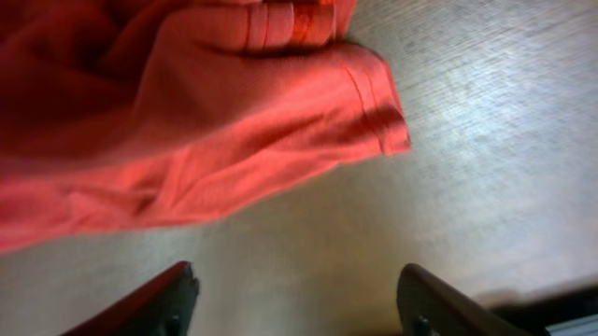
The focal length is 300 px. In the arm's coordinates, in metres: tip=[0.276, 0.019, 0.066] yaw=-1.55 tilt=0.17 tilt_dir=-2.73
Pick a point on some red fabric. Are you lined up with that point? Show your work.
Red fabric: pixel (183, 103)
Where the gripper would land: (288, 160)
Gap right in the picture ≈ -0.034 m
Gap up in the picture ≈ 0.047 m
Picture right, in the arm's axes = (cos(yaw), sin(yaw)) = (cos(-1.55), sin(-1.55)) = (0.021, -1.000)
Picture up, in the arm's axes = (-sin(yaw), cos(yaw)) = (1.000, 0.021)
Move = gap right · picture right + gap up · picture up = -0.034 · (0.021, -1.000) + 0.047 · (1.000, 0.021) = (0.046, 0.035) m
New position = tip + move = (0.276, 0.019) + (0.046, 0.035) = (0.322, 0.054) m
Distance to move = √(0.046² + 0.035²) = 0.058 m
Lined up (within 0.02 m)? 0.058 ≥ 0.02, so no
